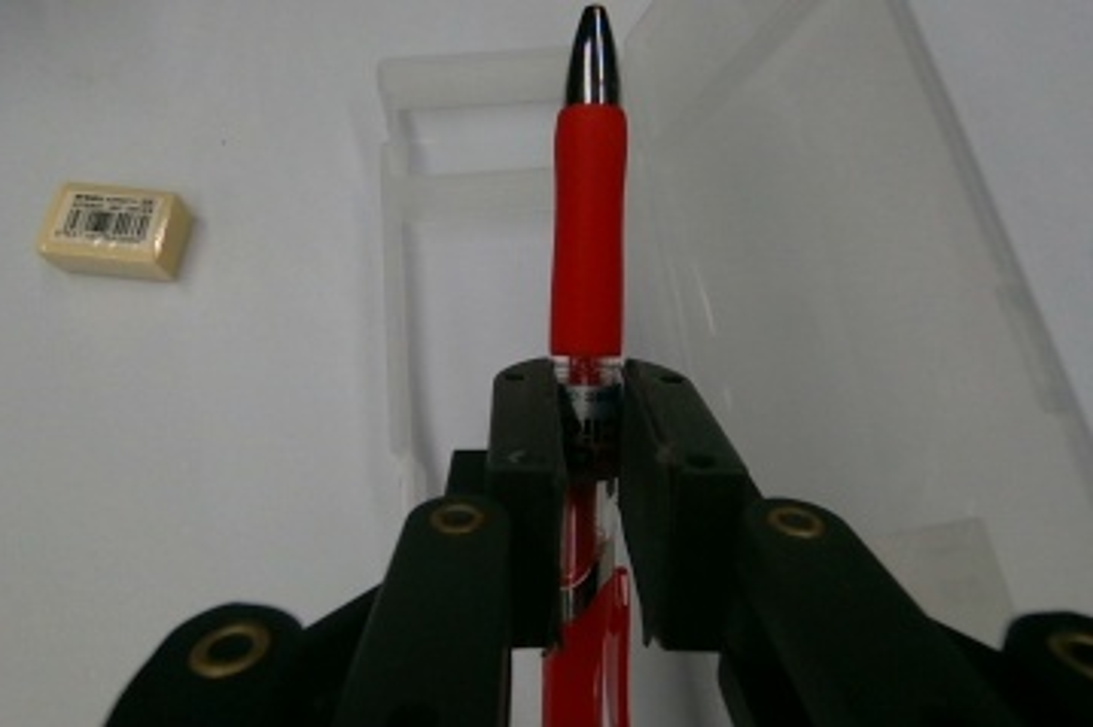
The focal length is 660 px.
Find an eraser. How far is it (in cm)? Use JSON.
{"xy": [114, 229], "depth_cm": 17.4}
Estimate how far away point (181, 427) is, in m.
0.168
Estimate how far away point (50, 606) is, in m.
0.153
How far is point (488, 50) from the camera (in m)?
0.213
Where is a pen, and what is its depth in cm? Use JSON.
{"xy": [586, 664], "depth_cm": 8.8}
